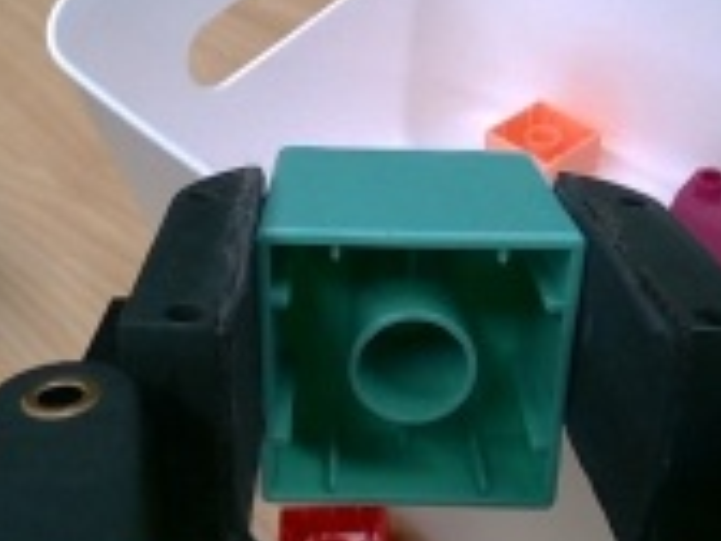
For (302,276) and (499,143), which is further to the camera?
(499,143)

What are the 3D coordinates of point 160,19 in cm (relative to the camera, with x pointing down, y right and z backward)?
(-7.7, -6.1, -28.0)

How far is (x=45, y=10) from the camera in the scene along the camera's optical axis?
1.723 ft

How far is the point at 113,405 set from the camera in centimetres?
7.0

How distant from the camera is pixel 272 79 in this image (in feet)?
1.06

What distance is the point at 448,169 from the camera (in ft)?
0.37

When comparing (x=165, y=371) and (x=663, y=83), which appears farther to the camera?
(x=663, y=83)

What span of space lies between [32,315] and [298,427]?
0.30 meters

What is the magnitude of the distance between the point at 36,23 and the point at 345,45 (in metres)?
0.26

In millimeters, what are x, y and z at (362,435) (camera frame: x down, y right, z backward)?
(19, 0, -107)

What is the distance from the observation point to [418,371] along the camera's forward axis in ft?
0.33

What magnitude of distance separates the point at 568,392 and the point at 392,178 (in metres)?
0.03

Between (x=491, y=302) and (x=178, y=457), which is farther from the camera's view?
(x=491, y=302)

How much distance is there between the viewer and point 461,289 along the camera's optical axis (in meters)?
0.10

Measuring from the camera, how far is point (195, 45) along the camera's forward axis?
1.556ft

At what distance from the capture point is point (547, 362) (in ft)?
0.32

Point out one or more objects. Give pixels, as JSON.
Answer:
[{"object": "teal brick", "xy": [414, 328]}]

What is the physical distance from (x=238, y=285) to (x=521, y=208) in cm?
3.2
